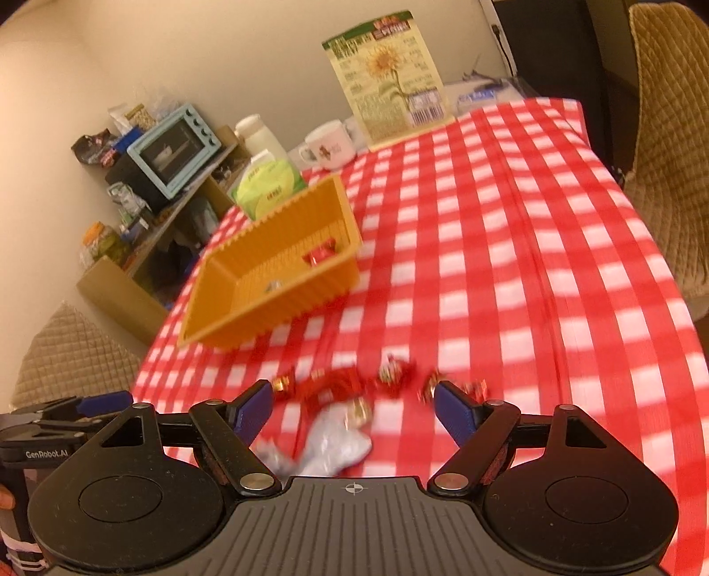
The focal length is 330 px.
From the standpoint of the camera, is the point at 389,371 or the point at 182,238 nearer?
the point at 389,371

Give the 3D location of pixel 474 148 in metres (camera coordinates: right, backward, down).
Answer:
(0.194, -0.464, -0.253)

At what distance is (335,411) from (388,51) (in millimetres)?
635

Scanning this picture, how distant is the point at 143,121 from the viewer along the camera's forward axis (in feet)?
3.365

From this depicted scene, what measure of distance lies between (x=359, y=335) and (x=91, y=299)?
1.260 metres

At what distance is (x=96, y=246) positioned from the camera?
95.8cm

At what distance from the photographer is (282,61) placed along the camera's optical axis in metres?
1.063

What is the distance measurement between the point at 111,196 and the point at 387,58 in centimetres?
124.9

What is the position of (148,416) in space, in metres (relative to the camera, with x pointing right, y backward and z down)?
(-0.056, -0.074, 0.030)

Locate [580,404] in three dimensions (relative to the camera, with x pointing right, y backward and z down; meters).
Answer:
(0.167, -0.194, 0.072)

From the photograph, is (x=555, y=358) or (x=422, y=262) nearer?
(x=555, y=358)

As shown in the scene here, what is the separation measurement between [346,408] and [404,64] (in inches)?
24.10

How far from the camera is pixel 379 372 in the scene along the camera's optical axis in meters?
0.287

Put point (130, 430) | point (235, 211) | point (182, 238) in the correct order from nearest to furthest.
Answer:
point (130, 430) → point (235, 211) → point (182, 238)

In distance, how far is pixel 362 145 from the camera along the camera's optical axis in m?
0.668

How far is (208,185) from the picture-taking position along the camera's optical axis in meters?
1.255

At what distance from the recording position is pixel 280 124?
131.2 cm

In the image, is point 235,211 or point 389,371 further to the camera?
point 235,211

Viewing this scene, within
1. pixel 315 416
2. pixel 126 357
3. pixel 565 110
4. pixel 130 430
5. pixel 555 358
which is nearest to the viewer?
pixel 130 430

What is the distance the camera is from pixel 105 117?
105.8 centimetres

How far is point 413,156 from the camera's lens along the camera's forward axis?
538mm

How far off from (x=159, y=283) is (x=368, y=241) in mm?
1202

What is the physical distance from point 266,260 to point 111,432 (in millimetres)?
490
